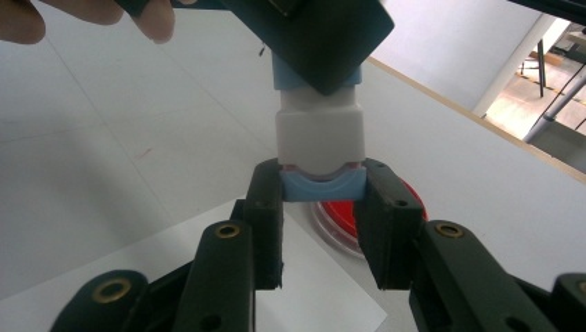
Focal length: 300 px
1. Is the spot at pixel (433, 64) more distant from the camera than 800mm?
Yes.
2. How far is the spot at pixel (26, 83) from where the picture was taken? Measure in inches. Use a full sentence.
In camera coordinates, the spot at pixel (26, 83) has a depth of 8.6in.
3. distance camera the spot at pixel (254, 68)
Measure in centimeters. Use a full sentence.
The z-distance from the camera to the spot at pixel (254, 68) is 34.2cm.
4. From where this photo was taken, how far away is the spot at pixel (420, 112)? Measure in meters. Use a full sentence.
In this image, the depth of the spot at pixel (420, 112) is roughly 0.371m.
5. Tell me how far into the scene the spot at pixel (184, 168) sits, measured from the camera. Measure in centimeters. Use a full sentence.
Seen from the camera, the spot at pixel (184, 168) lies at a depth of 19.7cm.
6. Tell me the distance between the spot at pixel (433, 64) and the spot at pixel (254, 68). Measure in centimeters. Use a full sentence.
In the real scene, the spot at pixel (433, 64) and the spot at pixel (254, 68) are separated by 148.8cm, point to point.
